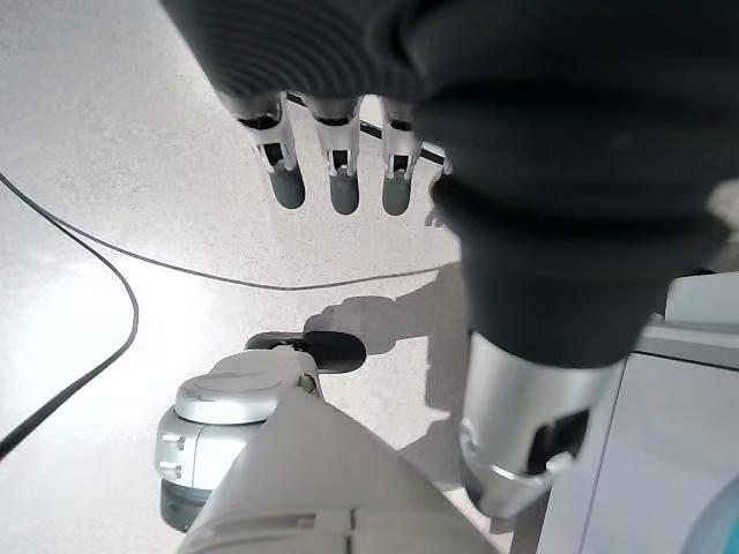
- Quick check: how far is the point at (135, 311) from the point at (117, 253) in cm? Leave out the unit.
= 9
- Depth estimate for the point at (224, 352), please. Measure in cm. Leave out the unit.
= 57
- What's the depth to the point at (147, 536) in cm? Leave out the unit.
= 56
